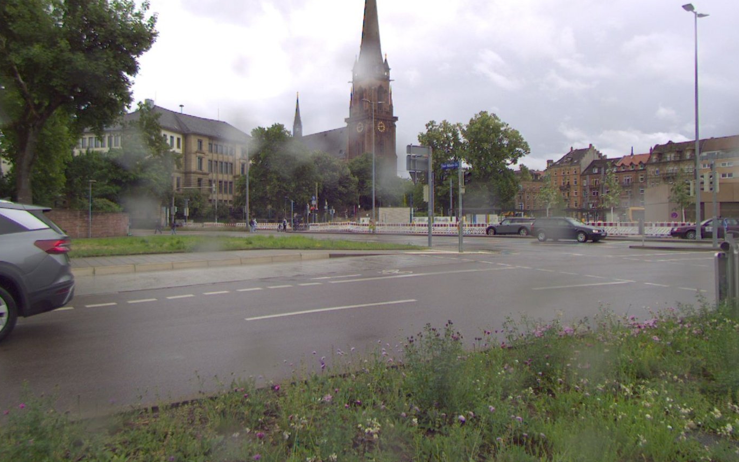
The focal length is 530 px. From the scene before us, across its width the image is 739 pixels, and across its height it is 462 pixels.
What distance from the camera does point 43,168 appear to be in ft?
127

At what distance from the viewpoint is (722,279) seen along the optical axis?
6.82 meters

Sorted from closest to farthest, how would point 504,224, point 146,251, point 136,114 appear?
point 146,251
point 504,224
point 136,114

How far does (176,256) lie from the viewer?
47.8ft

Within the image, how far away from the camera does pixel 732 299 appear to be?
6.83 metres

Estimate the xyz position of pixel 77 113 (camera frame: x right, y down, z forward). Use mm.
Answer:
(-10911, -4187, 18608)

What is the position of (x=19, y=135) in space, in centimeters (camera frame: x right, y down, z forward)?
(-1301, -337, 1833)

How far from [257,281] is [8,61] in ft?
40.9

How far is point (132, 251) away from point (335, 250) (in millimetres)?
6302

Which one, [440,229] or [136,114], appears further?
[136,114]

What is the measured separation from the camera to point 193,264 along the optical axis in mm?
14391

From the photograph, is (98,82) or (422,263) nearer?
(422,263)

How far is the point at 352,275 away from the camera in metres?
11.7

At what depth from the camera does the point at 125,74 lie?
1776cm

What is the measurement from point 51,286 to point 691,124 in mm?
33643

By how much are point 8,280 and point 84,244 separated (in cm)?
88

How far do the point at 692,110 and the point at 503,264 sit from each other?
23.2 metres

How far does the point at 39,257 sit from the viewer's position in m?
5.75

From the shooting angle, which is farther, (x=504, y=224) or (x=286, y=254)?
(x=504, y=224)

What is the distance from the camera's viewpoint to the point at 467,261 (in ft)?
48.0

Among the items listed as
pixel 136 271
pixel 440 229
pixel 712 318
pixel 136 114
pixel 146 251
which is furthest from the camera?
pixel 136 114

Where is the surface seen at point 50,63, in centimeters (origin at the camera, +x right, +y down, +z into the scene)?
(-1119, -562, 1730)

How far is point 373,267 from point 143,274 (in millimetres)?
6070
